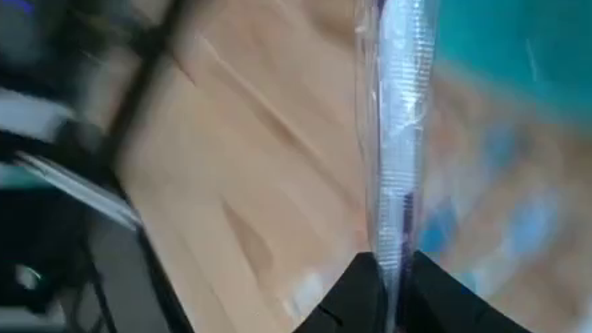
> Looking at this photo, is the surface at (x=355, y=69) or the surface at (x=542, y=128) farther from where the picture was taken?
surface at (x=355, y=69)
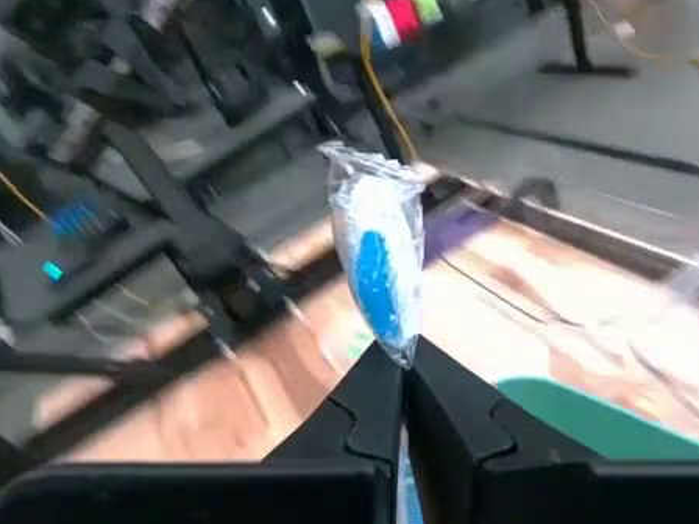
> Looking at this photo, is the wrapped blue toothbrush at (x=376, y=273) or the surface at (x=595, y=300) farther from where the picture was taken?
surface at (x=595, y=300)
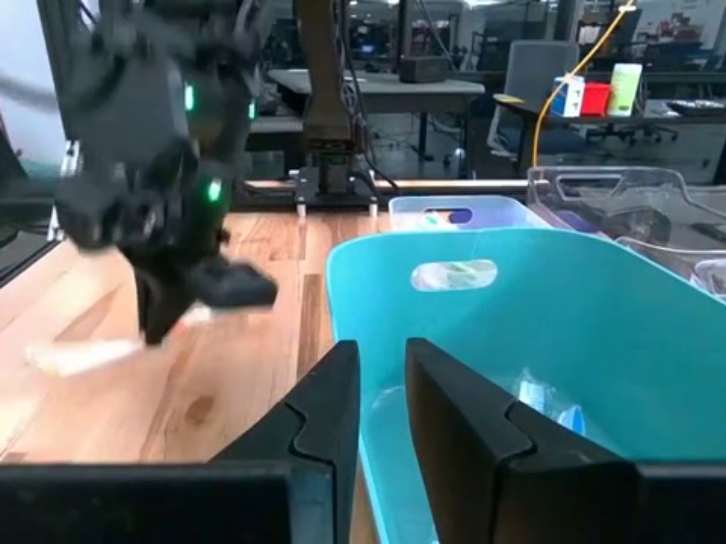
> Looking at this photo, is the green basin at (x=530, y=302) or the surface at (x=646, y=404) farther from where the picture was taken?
green basin at (x=530, y=302)
